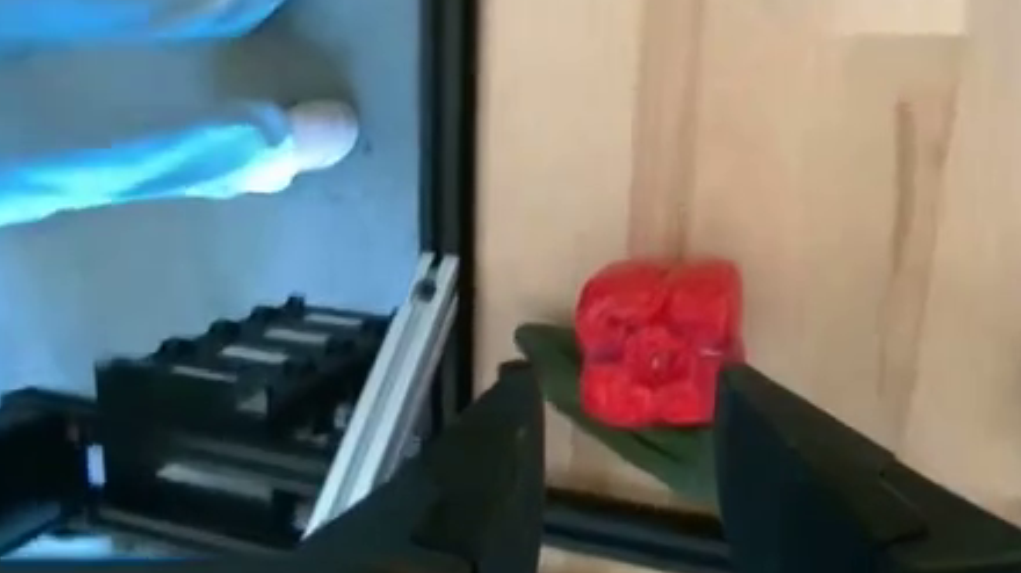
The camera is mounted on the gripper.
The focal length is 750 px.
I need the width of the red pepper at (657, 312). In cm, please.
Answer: My estimate is 5.2 cm.
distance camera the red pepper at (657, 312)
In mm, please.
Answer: About 247 mm.
